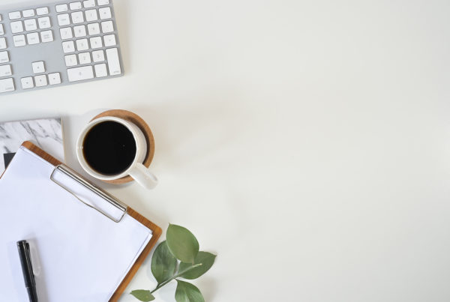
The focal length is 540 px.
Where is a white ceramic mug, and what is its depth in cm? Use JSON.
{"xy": [134, 165], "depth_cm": 66.8}
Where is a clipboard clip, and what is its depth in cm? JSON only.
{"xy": [91, 189], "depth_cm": 73.3}
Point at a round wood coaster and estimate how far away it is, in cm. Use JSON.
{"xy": [142, 129], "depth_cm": 72.7}
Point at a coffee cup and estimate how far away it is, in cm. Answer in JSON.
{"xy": [114, 151], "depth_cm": 70.2}
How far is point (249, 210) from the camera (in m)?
0.775
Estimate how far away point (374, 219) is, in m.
0.785
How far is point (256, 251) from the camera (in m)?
0.780
